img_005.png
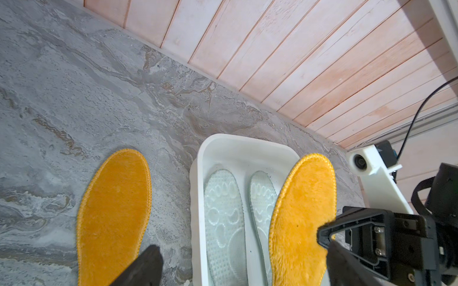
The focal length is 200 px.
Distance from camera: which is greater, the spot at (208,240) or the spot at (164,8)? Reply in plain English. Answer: The spot at (164,8).
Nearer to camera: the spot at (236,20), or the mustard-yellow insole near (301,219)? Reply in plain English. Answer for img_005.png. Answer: It looks like the mustard-yellow insole near (301,219) is nearer.
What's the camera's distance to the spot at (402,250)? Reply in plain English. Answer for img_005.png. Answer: The camera is 18.7 cm from the spot at (402,250).
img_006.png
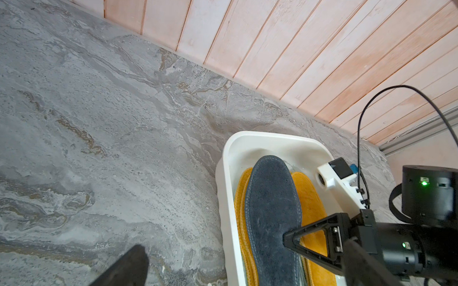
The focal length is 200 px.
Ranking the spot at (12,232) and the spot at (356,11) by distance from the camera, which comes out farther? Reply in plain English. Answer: The spot at (356,11), I'd say.
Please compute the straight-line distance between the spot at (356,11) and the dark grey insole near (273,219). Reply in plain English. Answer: About 39.0 cm.
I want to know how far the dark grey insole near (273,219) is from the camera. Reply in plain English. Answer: Approximately 28.1 cm.
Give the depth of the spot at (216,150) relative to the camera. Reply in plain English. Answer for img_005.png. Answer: Maybe 33.6 cm.
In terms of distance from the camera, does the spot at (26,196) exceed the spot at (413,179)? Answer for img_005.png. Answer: Nope.
